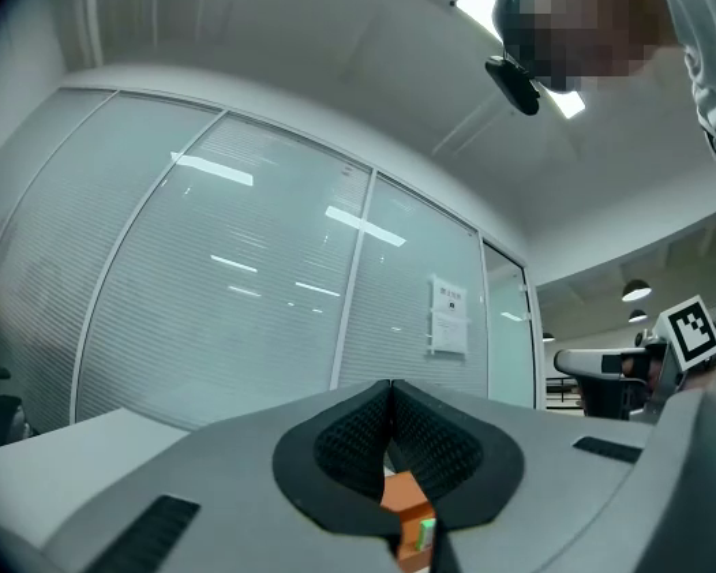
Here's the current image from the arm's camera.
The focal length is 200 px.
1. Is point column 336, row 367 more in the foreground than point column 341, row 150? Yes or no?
yes
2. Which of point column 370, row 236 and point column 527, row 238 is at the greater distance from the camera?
point column 527, row 238
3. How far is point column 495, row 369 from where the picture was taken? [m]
1.41 m
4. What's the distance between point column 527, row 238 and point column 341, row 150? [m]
2.79 m
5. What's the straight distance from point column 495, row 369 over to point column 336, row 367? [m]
1.37 m
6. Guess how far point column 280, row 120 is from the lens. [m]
1.22 m
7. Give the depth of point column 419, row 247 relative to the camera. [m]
1.38 m
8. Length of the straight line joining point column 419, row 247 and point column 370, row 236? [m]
0.39 m
